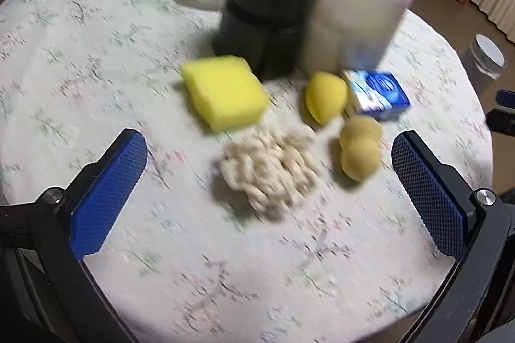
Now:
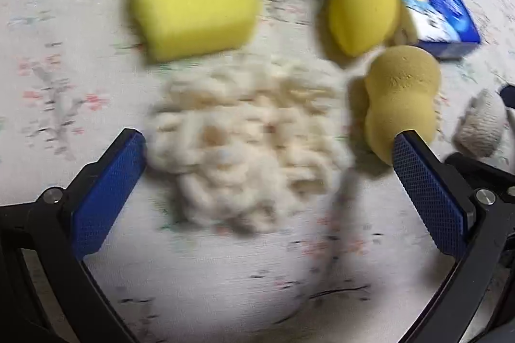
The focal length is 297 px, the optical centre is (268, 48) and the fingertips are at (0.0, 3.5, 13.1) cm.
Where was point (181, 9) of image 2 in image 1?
[227, 103]
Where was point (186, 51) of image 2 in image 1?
[229, 125]
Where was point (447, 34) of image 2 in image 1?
[381, 104]
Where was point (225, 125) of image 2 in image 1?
[265, 158]
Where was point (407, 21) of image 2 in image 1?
[353, 99]
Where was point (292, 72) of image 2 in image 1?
[290, 133]
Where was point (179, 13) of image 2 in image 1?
[226, 106]
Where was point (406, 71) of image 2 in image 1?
[360, 128]
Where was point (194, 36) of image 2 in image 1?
[234, 118]
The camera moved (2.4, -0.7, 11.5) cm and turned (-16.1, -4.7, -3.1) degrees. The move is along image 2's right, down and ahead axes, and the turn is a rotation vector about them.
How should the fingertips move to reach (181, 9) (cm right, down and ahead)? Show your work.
Match in image 1: (227, 103)
Lens distortion: small
Corrected for the turn = (227, 103) rotated by (16.1, 4.7, 3.1) degrees = (251, 17)
Disparity in x = 251 − 181 = 70 px
Pixels from centre = 251 − 268 = -17 px
Depth = (focal length × move right − pixels from centre × move ahead) / disparity = (297 × 2.4 − (-17) × 11.5) / 70 = (712.8 − (-195.5)) / 70 = 908.3 / 70 = 13.0 cm
Right of the camera ≈ -4.0 cm
Down from the camera ≈ -1.8 cm
From the fingertips = (right, down, depth) − fingertips = (-4.0, -1.8, 13.0) − (0.0, 3.5, 13.1) = (-4.0, -5.3, -0.1) cm
Between the fingers? no
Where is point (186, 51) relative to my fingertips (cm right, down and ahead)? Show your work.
Match in image 1: (229, 125)
Lens distortion: small
Corrected for the turn = (229, 125) rotated by (16.1, 4.7, 3.1) degrees = (253, 38)
Disparity in x = 253 − 186 = 67 px
Pixels from centre = 253 − 268 = -15 px
Depth = (focal length × move right − pixels from centre × move ahead) / disparity = (297 × 2.4 − (-15) × 11.5) / 67 = (712.8 − (-172.5)) / 67 = 885.3 / 67 = 13.2 cm
Right of the camera = (x − centre x) × depth / focal length = (186 − 268) × 13.2 / 297 = -3.6 cm
Down from the camera = (y − centre y) × depth / focal length = (51 − 48) × 13.2 / 297 = 0.1 cm
From the fingertips = (right, down, depth) − fingertips = (-3.6, 0.1, 13.2) − (0.0, 3.5, 13.1) = (-3.6, -3.4, 0.1) cm
Between the fingers? no
